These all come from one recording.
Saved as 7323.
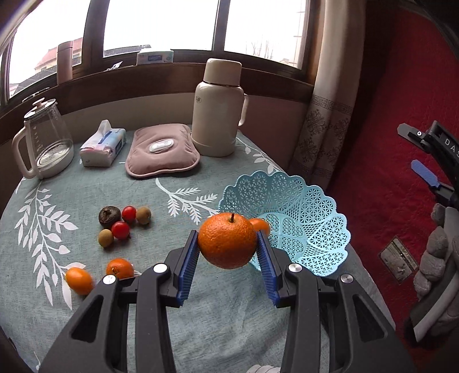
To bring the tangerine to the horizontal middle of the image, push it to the right.
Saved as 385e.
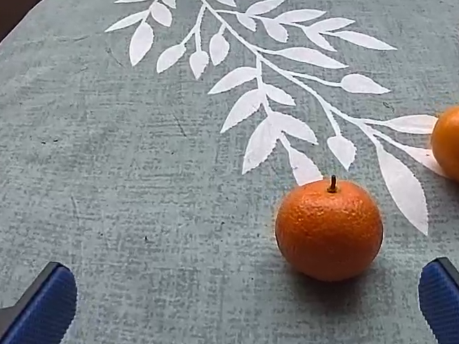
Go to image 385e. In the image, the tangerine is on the right.
